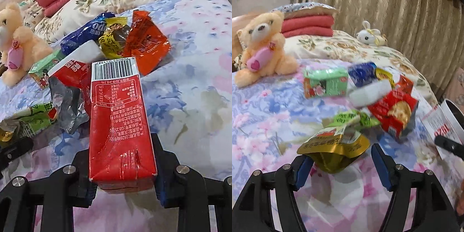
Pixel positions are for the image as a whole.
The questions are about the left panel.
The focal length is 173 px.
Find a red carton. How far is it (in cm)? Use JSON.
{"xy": [117, 121], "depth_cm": 9.2}
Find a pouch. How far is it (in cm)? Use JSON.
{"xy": [4, 134], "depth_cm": 18.6}
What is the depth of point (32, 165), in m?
0.185
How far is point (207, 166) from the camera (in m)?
0.106
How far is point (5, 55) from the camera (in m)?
0.408
